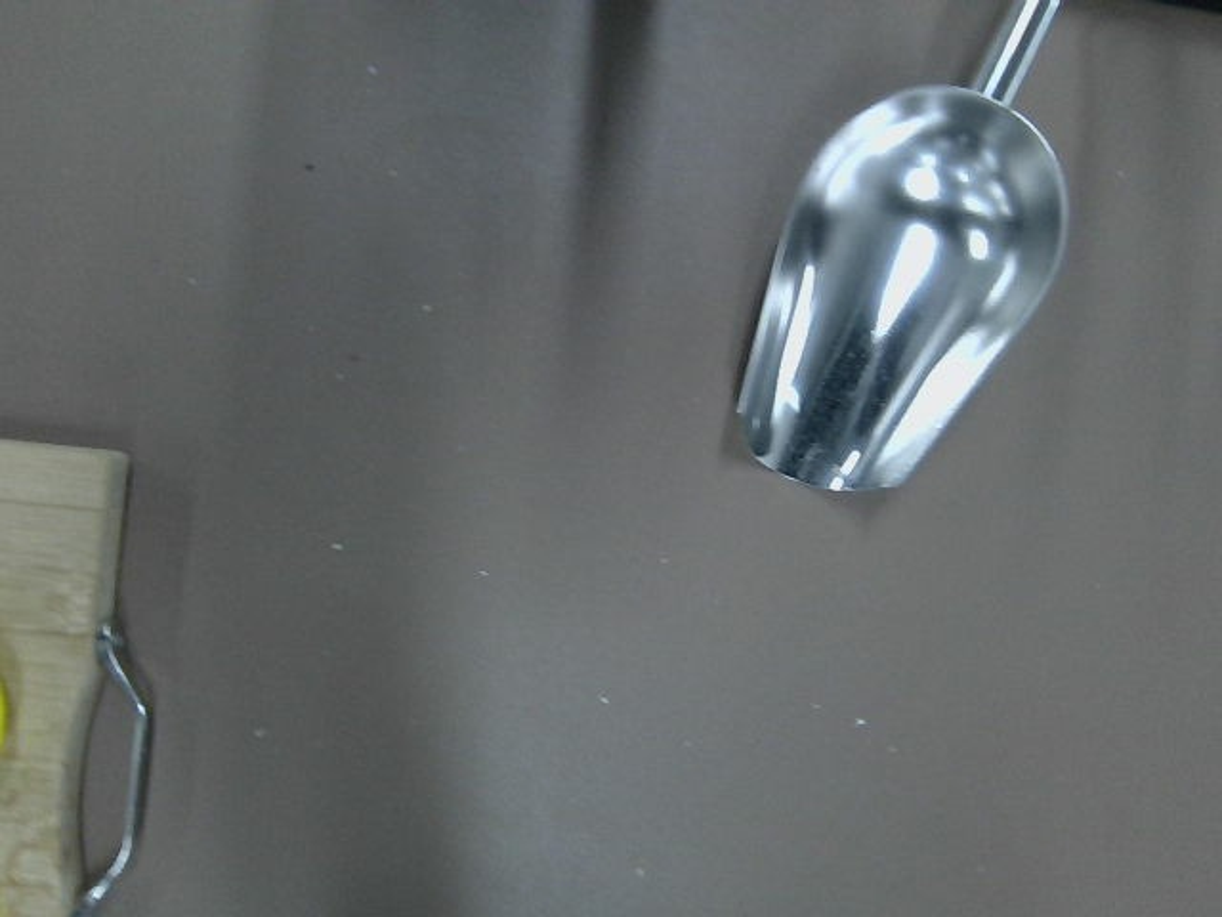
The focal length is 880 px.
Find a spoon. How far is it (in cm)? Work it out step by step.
Position in the image: (923, 239)
Opposite edges: (804, 179), (1040, 297)
Apparent span = √((1040 - 804)² + (297 - 179)²) = 264 px
True span ≈ 9.8 cm
Distance from the camera = focal length × true span / apparent span = 880 × 9.8 / 264 = 32.7 cm
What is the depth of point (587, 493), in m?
0.34
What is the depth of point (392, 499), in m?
0.34
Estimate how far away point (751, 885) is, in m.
0.35
